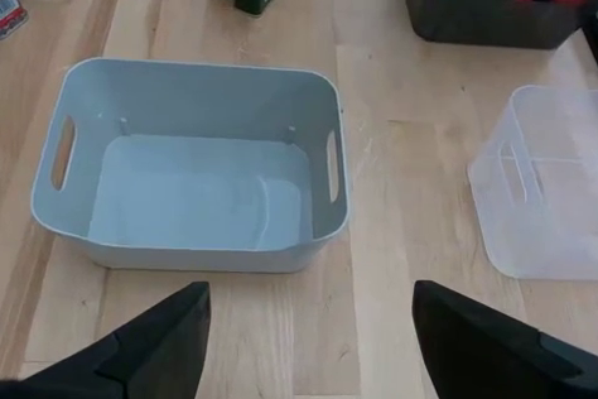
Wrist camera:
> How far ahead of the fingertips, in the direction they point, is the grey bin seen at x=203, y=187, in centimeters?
23.8 centimeters
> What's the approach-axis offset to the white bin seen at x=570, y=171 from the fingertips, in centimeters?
28.6 centimeters
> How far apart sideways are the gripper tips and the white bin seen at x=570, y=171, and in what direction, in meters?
right 0.273 meters
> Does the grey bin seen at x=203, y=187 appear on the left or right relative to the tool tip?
left
